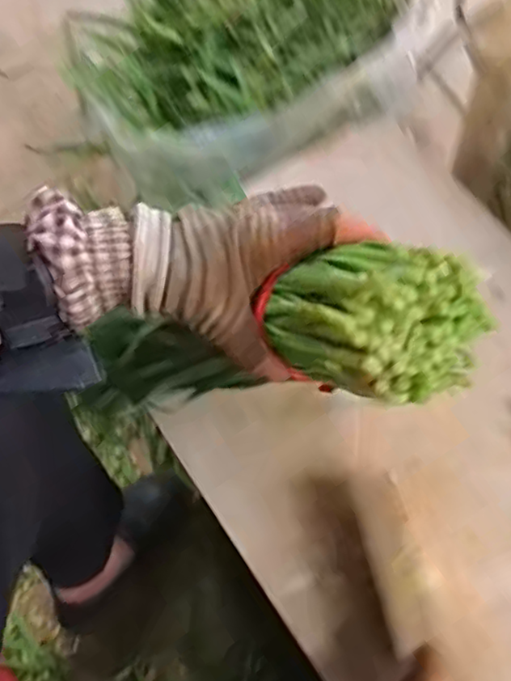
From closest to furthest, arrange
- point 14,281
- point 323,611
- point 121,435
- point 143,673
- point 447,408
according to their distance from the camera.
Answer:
point 14,281 < point 323,611 < point 447,408 < point 143,673 < point 121,435

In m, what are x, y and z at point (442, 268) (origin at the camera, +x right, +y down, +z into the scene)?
(0.096, -0.035, 0.332)

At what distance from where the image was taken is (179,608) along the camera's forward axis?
0.786 meters

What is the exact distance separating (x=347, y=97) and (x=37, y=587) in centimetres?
73.8

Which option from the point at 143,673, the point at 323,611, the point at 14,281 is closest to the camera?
the point at 14,281

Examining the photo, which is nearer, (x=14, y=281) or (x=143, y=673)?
(x=14, y=281)

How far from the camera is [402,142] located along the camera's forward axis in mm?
743

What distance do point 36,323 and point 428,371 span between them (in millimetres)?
219

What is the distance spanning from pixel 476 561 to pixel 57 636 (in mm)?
543

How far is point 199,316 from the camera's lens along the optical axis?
37.0 cm

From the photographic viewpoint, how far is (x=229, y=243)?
369mm

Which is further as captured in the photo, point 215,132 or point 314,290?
point 215,132

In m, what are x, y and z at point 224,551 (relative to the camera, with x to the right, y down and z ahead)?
(-0.041, 0.278, 0.807)

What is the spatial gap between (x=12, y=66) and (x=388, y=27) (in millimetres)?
727

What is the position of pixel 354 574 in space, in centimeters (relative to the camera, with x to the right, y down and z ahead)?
(8.5, 20.1, 52.2)

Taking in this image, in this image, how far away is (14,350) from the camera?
1.206ft

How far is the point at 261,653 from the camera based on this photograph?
754 mm

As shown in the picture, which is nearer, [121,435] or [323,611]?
[323,611]

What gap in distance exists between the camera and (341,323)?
0.308 metres

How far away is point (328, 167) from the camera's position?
2.473ft

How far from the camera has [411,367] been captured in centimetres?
32.5

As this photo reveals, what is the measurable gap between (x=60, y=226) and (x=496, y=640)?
1.491 feet
